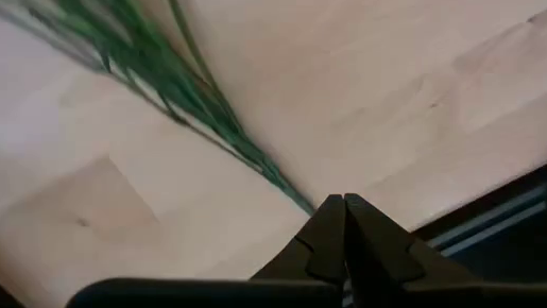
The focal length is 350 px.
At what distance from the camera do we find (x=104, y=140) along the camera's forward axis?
7.91 inches

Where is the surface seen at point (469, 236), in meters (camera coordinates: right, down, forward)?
(0.132, 0.055, 0.221)

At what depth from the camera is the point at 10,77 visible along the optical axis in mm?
188

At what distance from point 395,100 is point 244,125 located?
0.291 ft

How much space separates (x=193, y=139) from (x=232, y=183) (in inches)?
1.37

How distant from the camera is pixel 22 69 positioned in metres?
0.187

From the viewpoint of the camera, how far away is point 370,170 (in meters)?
0.211

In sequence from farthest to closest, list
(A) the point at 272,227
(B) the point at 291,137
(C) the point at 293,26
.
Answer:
(A) the point at 272,227 → (B) the point at 291,137 → (C) the point at 293,26

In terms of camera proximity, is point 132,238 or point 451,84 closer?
point 451,84

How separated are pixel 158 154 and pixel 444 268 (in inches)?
6.90

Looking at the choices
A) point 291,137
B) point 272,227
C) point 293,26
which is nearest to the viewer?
point 293,26

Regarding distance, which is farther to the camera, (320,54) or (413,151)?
(413,151)

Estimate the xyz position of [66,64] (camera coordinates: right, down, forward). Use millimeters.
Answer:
(-108, -47, 186)

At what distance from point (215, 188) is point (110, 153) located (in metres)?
0.062

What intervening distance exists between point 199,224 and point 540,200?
0.224m

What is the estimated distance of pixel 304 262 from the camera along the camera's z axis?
0.063m

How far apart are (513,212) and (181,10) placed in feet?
0.785

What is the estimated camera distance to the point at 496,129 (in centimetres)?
20.2

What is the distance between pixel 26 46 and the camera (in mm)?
183

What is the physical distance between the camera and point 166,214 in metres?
0.218

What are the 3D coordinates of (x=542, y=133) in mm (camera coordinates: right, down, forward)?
(170, -13, 203)

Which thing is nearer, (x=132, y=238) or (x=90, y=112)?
(x=90, y=112)

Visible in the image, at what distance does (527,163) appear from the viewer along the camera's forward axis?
210 millimetres
